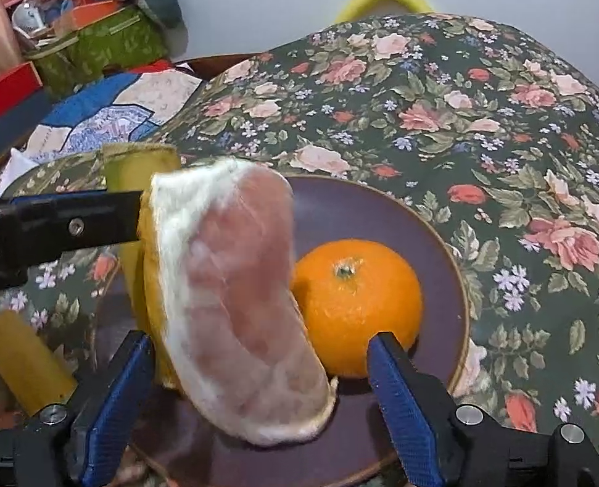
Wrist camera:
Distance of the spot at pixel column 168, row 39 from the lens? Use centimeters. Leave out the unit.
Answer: 151
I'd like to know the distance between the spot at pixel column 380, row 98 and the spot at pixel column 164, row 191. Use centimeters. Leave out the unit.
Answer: 34
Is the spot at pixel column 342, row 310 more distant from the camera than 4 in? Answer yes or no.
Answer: Yes
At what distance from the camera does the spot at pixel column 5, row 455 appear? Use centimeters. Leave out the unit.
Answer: 5
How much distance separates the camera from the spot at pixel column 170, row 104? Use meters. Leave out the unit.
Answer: 0.84
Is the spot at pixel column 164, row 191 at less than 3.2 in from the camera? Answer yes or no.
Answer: No
